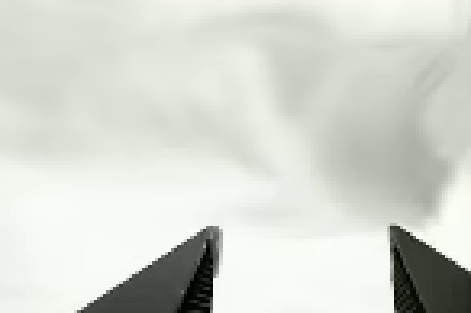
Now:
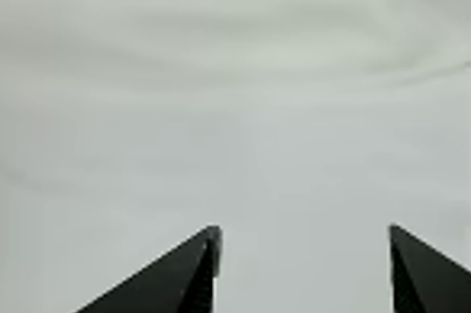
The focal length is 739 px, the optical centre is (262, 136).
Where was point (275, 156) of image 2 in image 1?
hidden
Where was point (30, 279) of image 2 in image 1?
out of view
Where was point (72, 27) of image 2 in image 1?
out of view
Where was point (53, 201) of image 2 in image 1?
out of view
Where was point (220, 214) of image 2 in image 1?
out of view
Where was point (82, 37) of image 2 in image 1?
out of view
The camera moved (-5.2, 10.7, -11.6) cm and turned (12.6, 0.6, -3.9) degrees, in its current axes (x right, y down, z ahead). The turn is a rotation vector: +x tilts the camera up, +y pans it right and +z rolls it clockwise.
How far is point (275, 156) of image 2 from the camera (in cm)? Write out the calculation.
Same point in image 1: hidden, so can't triangulate
Depth by eye ≈ 38.4 cm
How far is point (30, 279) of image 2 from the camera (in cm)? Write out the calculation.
Same point in image 1: out of view, so can't triangulate
Depth by eye ≈ 45.1 cm
